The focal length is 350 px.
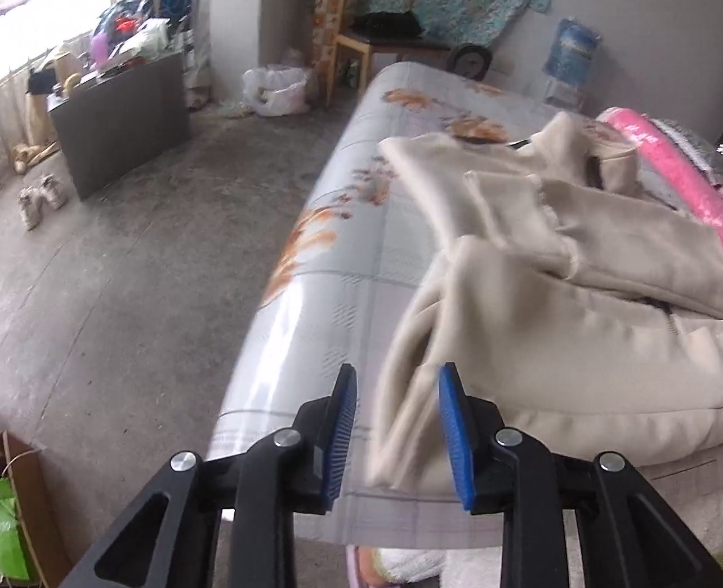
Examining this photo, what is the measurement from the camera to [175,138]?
1176mm

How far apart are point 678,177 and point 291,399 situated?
818 millimetres

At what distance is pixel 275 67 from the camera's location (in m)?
1.38

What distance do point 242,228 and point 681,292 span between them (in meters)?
0.99

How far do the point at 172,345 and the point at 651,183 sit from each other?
3.375 feet

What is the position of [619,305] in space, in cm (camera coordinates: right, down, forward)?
(19.6, 1.0, 21.1)

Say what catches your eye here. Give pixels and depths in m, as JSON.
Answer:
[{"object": "jacket", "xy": [582, 336], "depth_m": 0.197}, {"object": "bed", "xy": [340, 246], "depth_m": 0.243}]

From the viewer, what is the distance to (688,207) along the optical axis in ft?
1.29

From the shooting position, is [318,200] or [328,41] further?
[328,41]

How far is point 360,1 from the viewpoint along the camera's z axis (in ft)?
4.65

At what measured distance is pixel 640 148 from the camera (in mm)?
586

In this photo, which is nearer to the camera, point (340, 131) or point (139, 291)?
point (139, 291)

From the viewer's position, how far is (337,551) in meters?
0.48

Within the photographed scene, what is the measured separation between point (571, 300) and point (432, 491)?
15.8cm

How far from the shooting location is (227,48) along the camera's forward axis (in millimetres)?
1282

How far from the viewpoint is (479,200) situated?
0.27 meters

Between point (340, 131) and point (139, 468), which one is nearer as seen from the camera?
point (139, 468)

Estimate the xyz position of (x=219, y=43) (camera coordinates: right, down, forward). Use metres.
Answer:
(-0.733, -1.206, 1.261)
